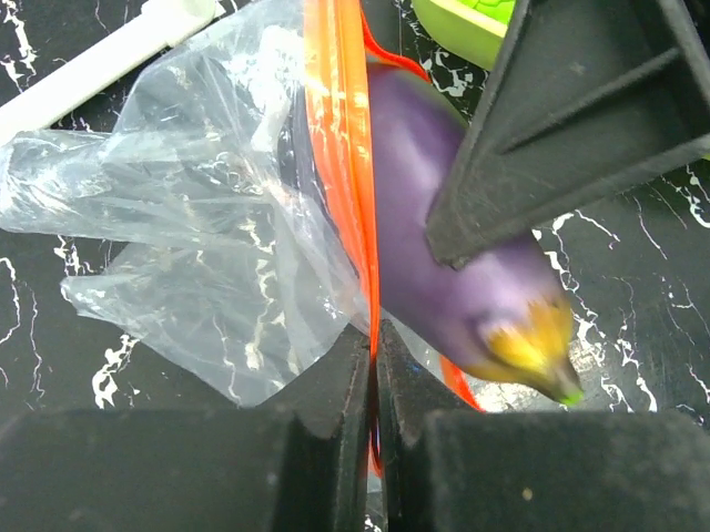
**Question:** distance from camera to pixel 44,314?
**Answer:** About 34.9cm.

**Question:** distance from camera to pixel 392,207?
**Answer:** About 15.2cm.

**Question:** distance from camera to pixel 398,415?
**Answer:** About 7.5cm.

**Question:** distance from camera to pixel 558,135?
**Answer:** About 12.7cm.

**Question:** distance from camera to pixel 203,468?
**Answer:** About 3.1cm.

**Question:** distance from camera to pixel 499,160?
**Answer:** About 13.5cm.

